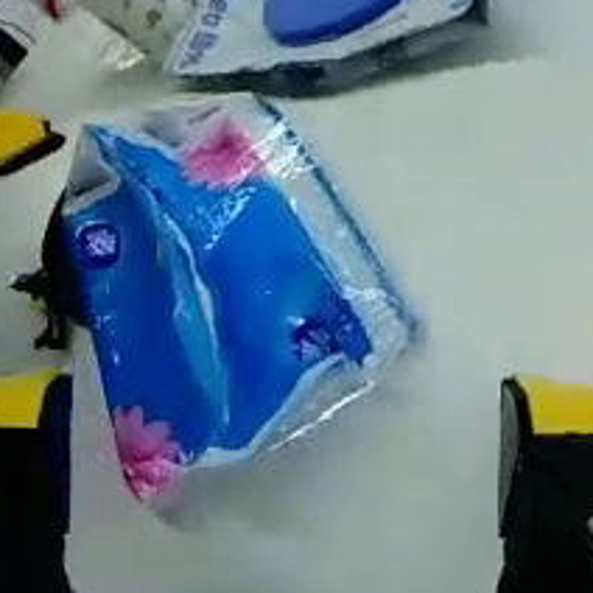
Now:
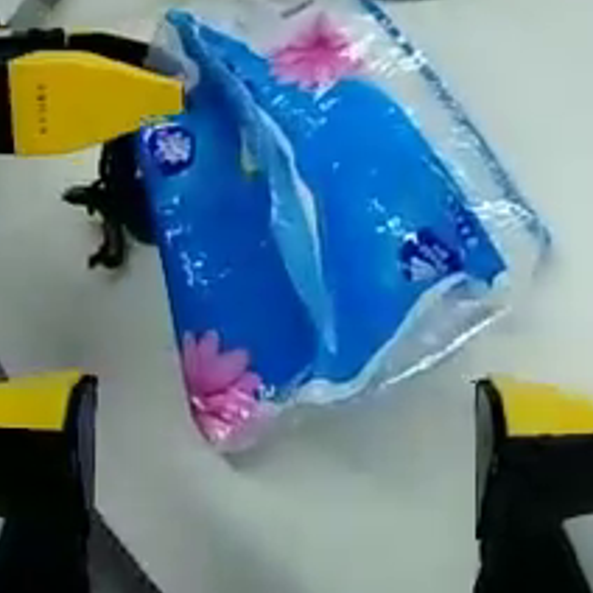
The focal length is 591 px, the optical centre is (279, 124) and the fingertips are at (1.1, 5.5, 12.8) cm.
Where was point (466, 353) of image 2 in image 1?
[337, 423]
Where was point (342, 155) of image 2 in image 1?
[239, 249]
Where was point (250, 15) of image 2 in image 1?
[161, 124]
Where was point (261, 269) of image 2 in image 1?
[173, 352]
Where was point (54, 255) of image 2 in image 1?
[3, 333]
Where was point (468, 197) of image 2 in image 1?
[344, 287]
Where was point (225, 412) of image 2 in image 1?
[151, 476]
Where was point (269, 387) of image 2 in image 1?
[188, 453]
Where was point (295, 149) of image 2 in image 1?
[194, 249]
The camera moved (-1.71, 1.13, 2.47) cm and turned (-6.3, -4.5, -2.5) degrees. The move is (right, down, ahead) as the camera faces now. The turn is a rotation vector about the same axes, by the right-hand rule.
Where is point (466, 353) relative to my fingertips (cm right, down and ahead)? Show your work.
Same point in image 1: (337, 423)
Lens distortion: too large to triangulate
Depth: about 13.0 cm
Right of the camera: about 4.5 cm
Down from the camera: about 5.5 cm
Offset = (right, down, depth) - fingertips = (4.5, 5.5, 13.0) - (1.1, 5.5, 12.8) = (3.4, 0.0, 0.2) cm
Would the fingertips close on that exact spot? maybe
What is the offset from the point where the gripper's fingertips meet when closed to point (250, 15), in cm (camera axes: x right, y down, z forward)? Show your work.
Same point in image 1: (161, 124)
Lens distortion: small
Corrected for the turn = (161, 124) rotated by (6.3, 4.5, 2.5) degrees = (210, 55)
Parallax in x = 210 - 250 = -40 px
Pixels from centre = 210 - 279 = -69 px
Depth = (focal length * move right - pixels from centre * move ahead) / parallax = (591 * (-1.71) - (-69) * 2.47) / (-40) = (-1010.61 - (-170.43)) / (-40) = -840.18 / (-40) = 21.0 cm
Right of the camera = (x - centre x) * depth / focal length = (250 - 279) * 21.0 / 591 = -1.0 cm
Down from the camera = (y - centre y) * depth / focal length = (15 - 124) * 21.0 / 591 = -3.9 cm
Offset = (right, down, depth) - fingertips = (-1.0, -3.9, 21.0) - (1.1, 5.5, 12.8) = (-2.1, -9.4, 8.2) cm
Would the fingertips close on that exact spot? no
